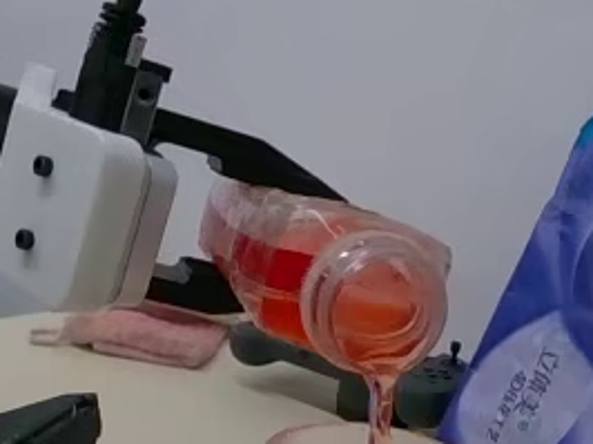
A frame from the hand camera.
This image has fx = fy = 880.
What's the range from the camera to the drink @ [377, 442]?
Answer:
24.8 centimeters
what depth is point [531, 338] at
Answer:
60.8 centimeters
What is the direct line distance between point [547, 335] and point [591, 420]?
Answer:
7.0 centimeters
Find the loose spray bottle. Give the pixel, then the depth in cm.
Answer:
no loose spray bottle visible
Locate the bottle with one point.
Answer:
[324, 275]
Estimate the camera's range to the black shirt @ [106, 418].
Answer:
no black shirt in view
